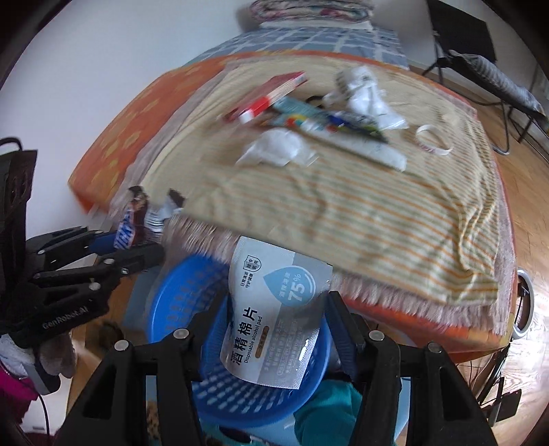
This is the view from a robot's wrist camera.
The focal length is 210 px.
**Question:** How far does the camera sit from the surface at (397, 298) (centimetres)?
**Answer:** 17.5 cm.

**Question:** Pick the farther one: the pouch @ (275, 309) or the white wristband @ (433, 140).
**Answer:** The white wristband.

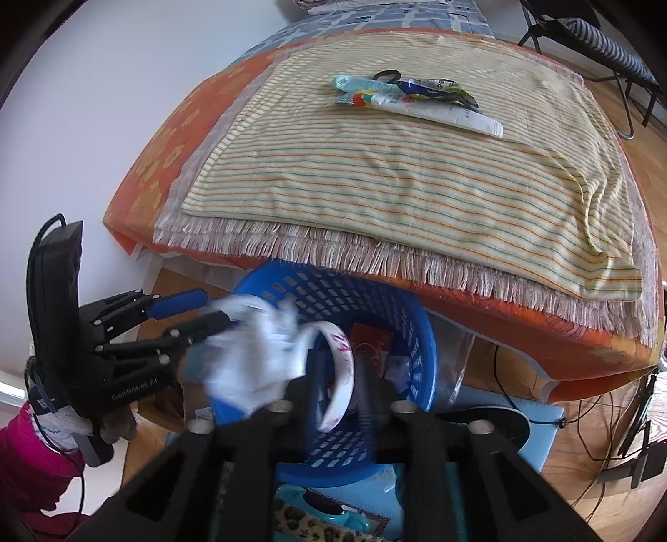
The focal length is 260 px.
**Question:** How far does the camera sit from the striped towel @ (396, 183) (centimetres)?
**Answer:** 20.1 cm.

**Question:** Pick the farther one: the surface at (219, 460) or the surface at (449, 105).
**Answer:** The surface at (449, 105).

